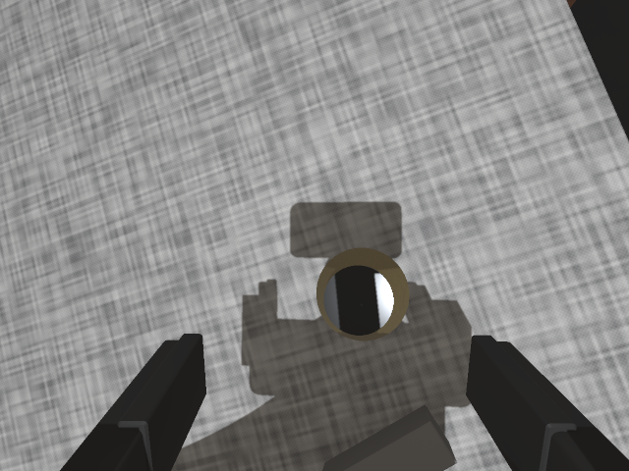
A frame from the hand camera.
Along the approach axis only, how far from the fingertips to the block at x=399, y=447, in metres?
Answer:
0.094 m
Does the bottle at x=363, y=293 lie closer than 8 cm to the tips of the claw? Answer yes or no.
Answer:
yes
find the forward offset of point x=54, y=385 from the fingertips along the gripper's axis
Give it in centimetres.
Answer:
16.9 cm
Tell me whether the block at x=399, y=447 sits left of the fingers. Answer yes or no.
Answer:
no
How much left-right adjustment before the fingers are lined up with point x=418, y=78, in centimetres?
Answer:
right 6.9 cm
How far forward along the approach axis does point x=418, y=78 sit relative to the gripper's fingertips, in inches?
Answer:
7.6 in
